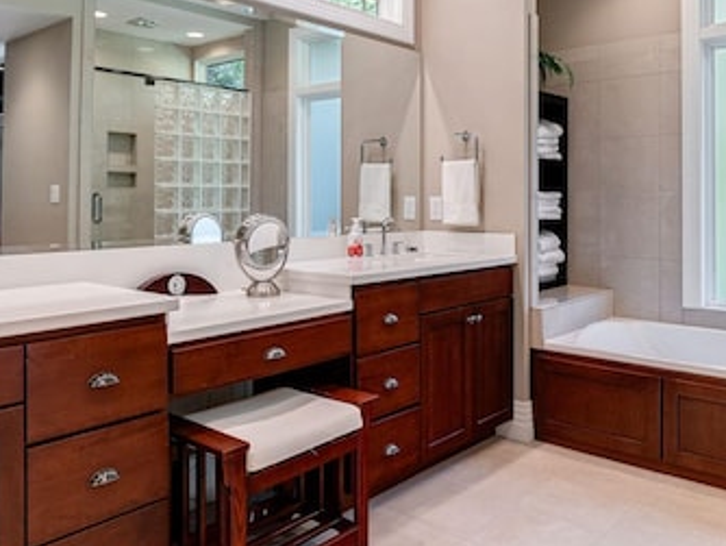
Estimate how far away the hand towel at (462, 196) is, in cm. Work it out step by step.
Edges: (460, 158), (460, 227)
Physical size: about 36.1 cm
Size in the image = 227 - 158 = 69 px
Focal length: about 660 px
Depth = focal length * physical size / size in the image = 660 * 36.1 / 69 = 345.3 cm
